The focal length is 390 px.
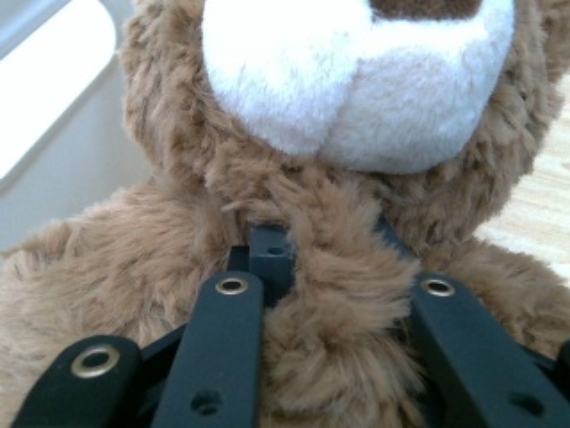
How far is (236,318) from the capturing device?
0.218 feet

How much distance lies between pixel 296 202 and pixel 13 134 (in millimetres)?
103

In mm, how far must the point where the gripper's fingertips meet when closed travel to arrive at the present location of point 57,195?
108

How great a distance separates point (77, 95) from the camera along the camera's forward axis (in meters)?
0.148

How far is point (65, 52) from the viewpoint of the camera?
0.137 meters

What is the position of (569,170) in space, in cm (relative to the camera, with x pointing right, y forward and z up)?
(16.6, 22.7, 2.6)

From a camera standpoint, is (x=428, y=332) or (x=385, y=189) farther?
(x=385, y=189)

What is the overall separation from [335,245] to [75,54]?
4.86 inches

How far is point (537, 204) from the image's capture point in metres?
0.215

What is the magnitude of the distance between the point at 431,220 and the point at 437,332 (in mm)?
52

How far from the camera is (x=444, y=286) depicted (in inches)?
3.04

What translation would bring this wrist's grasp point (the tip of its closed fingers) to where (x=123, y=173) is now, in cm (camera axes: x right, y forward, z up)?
(-8.8, 7.9, 2.6)

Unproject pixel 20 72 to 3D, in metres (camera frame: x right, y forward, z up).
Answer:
(-0.086, 0.124, 0.046)

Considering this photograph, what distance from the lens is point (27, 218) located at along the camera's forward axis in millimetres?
143

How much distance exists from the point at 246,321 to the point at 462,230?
0.079m

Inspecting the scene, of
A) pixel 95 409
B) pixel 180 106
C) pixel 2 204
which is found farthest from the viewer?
pixel 2 204

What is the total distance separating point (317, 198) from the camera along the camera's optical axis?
92 mm

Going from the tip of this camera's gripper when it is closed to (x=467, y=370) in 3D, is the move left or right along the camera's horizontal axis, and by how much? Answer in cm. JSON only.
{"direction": "right", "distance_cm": 1.9}

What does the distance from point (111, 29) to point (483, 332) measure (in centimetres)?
16.6

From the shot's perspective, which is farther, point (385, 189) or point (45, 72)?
point (45, 72)

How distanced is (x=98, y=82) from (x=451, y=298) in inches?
6.03

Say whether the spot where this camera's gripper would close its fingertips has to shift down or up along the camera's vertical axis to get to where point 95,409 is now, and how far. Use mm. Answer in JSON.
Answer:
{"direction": "down", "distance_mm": 19}

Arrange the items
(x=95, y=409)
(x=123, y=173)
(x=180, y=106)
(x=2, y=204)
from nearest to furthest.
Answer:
1. (x=95, y=409)
2. (x=180, y=106)
3. (x=2, y=204)
4. (x=123, y=173)

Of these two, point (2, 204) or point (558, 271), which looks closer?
point (2, 204)

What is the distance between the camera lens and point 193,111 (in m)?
0.090

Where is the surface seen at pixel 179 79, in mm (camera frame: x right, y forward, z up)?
(-24, 88, 31)

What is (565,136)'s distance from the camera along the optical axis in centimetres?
24.1
